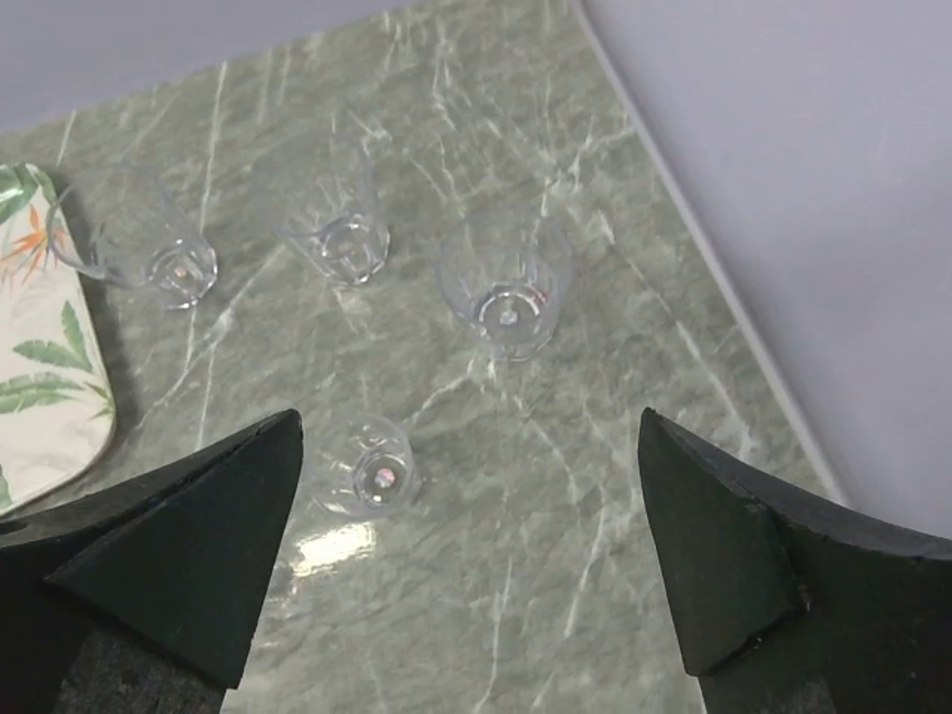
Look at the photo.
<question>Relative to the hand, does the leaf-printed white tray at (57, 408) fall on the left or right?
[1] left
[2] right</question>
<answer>1</answer>
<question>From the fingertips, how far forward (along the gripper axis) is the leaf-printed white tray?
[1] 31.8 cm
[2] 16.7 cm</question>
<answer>2</answer>
